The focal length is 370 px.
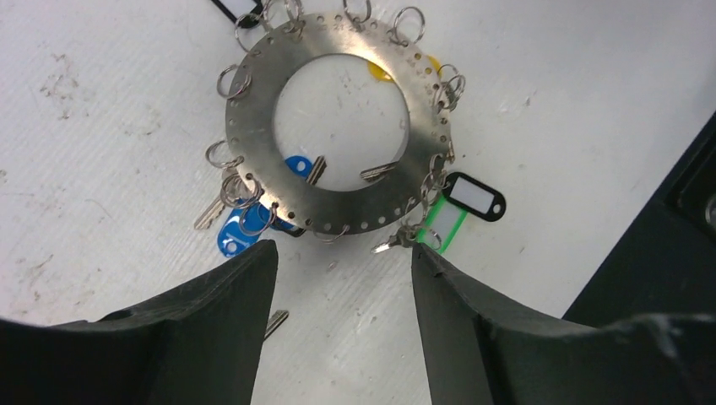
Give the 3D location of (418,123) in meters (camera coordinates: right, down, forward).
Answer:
(0.040, -0.054, 0.237)

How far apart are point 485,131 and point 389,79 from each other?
0.241ft

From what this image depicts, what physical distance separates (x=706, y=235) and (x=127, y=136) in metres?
0.405

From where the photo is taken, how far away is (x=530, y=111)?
0.813 ft

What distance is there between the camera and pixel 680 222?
0.869 ft

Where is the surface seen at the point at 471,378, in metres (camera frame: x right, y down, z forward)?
(0.023, 0.035, 0.074)

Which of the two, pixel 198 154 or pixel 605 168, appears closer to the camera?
pixel 198 154

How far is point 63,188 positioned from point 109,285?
0.064 m

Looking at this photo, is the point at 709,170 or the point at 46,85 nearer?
the point at 46,85

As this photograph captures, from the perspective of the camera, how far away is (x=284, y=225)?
232 millimetres

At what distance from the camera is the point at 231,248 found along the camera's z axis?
0.751 ft

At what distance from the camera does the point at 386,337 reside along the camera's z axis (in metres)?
0.245

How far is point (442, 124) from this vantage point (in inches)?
9.38

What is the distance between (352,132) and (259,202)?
2.91 inches

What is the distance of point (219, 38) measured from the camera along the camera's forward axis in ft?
0.726

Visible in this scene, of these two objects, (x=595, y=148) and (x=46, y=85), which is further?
(x=595, y=148)

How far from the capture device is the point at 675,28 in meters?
0.257

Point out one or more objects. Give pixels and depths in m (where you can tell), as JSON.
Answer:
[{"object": "keyring", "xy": [254, 143]}, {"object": "blue-tagged key", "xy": [236, 239], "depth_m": 0.229}]
